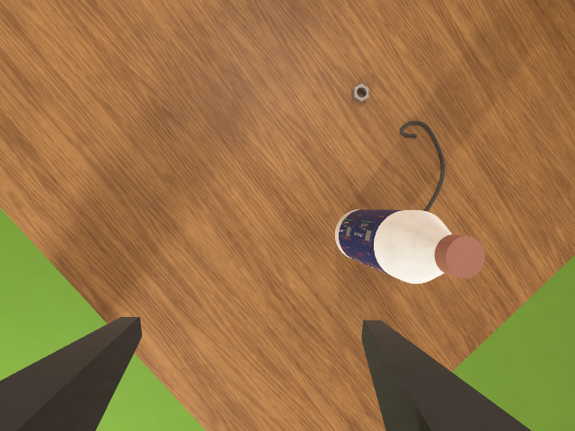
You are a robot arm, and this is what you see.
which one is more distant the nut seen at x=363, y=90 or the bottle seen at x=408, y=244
the nut
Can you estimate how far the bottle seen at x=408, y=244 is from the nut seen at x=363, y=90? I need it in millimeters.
roughly 235 millimeters
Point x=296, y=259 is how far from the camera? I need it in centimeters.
roughly 40.5 centimeters
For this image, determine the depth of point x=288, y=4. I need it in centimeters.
roughly 39.6 centimeters
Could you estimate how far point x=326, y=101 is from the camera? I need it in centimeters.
roughly 40.7 centimeters
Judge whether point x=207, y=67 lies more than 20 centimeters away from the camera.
yes
